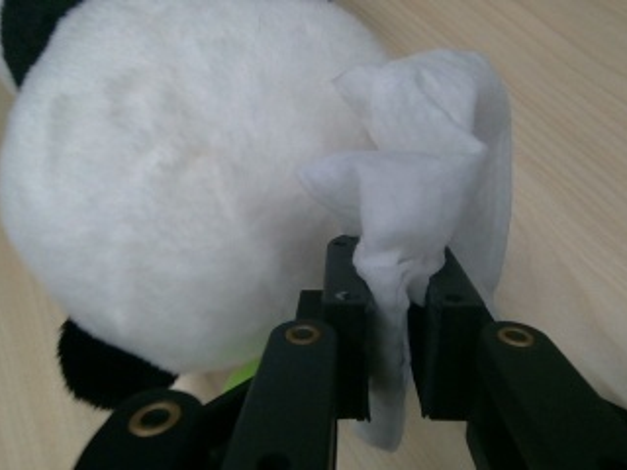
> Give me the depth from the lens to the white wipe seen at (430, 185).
79 mm
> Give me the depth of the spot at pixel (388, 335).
83 mm
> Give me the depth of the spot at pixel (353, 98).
88 mm
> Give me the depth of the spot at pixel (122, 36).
115 mm
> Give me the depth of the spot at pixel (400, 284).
82 mm
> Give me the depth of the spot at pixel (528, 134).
213 mm
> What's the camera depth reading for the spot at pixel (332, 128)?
92 mm
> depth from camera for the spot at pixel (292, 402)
55 mm
